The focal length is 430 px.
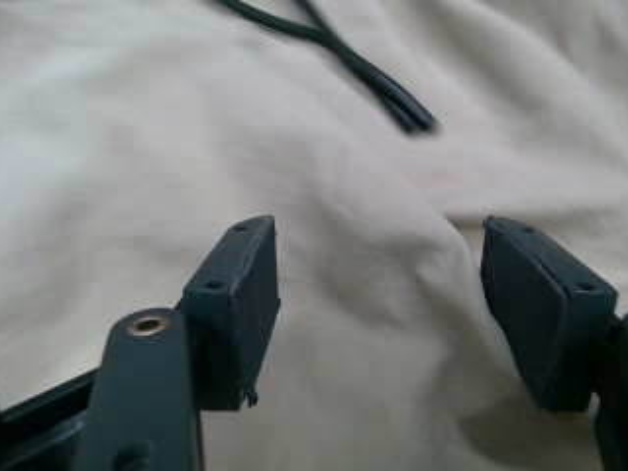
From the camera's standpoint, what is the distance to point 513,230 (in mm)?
93

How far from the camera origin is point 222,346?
0.078 meters

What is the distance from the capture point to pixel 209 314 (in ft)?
0.252

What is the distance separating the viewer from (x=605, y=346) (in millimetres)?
68

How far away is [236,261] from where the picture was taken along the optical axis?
85mm

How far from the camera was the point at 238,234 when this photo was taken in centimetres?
9.9

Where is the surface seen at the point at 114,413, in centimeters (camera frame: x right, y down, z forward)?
(-2.5, 2.2, 5.5)

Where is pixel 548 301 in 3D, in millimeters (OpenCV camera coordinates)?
(42, 12, 74)

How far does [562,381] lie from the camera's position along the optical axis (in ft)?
0.240

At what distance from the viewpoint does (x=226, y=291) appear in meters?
0.076

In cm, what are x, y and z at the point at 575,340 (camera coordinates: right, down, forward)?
(4.6, 1.8, 7.1)

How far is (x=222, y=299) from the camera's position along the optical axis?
0.249 ft
